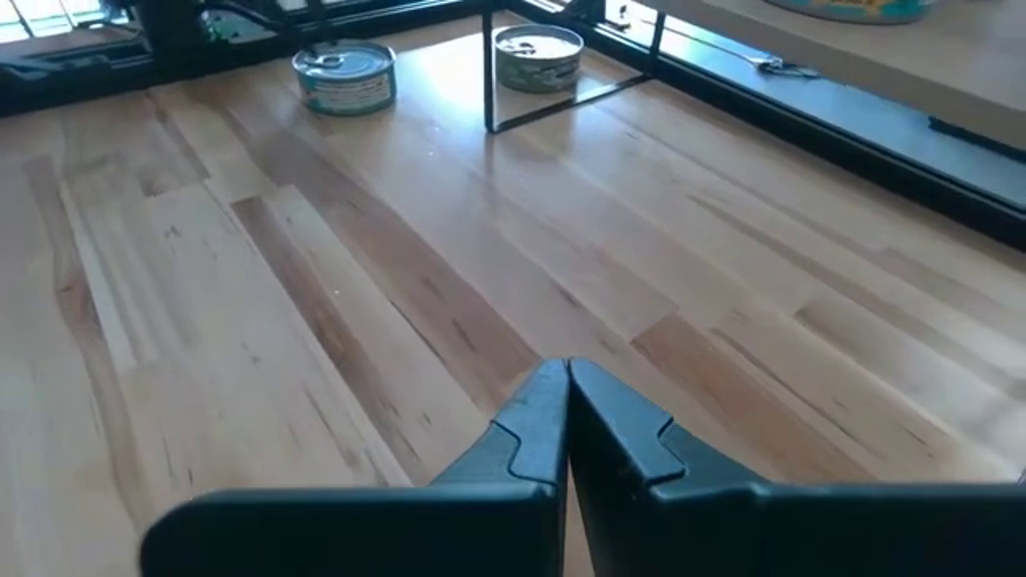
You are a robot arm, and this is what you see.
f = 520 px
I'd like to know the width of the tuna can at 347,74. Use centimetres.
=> 7.9
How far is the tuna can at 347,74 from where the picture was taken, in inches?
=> 17.0
